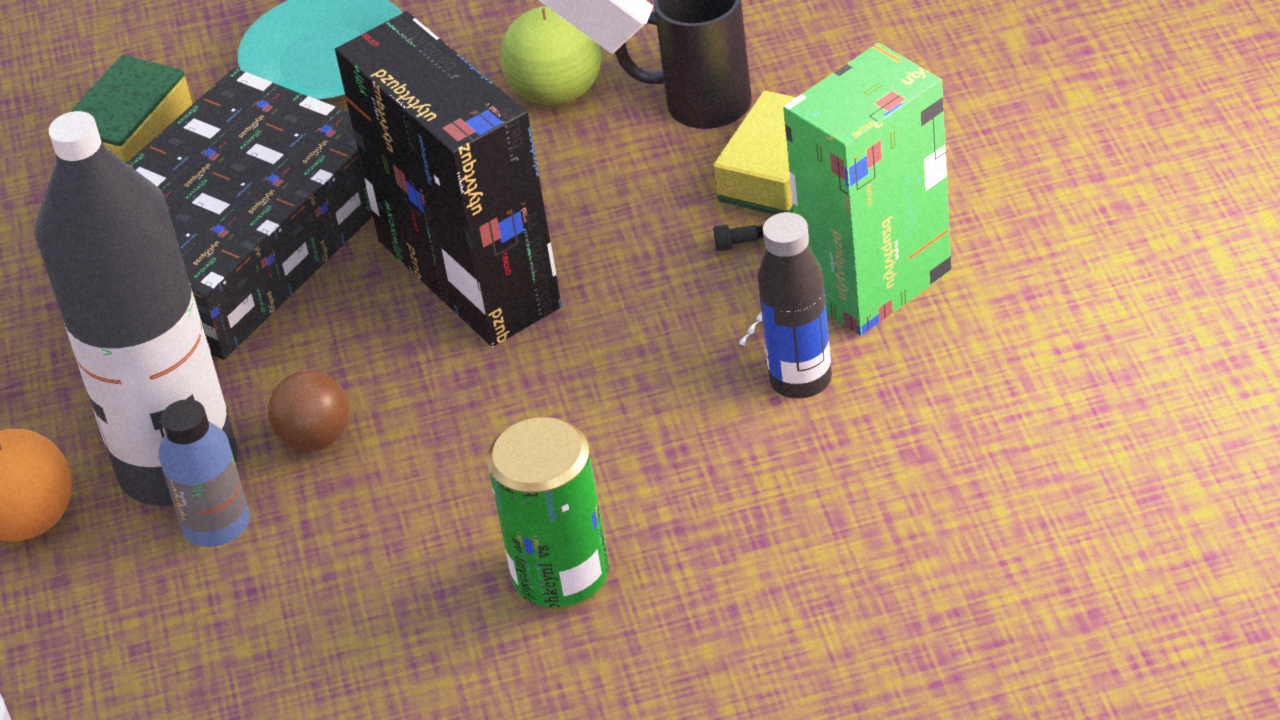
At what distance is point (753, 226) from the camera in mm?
2246

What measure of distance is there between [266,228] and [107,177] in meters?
0.278

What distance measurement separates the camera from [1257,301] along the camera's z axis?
7.067ft

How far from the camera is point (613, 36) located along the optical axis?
1904mm

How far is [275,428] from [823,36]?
58.4 cm

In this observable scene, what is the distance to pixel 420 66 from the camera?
214.5 cm

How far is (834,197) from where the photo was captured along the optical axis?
2.095 m

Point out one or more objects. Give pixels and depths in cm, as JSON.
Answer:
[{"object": "ball", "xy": [308, 411], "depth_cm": 211.1}, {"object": "sponge", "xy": [135, 103], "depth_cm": 239.5}]

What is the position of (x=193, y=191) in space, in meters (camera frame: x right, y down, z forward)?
(-0.333, -0.126, 2.263)

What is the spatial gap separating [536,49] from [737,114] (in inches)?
6.43

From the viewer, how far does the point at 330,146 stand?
228.3 cm

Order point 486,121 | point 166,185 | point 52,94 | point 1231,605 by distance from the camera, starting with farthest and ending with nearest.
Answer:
point 52,94 → point 166,185 → point 486,121 → point 1231,605

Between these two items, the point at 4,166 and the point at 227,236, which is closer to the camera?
the point at 227,236

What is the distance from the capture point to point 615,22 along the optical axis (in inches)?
74.61

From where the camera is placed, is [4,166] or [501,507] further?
[4,166]

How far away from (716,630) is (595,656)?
81mm

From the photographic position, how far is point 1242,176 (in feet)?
7.378

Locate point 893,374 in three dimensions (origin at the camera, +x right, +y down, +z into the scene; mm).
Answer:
(179, 10, 2142)
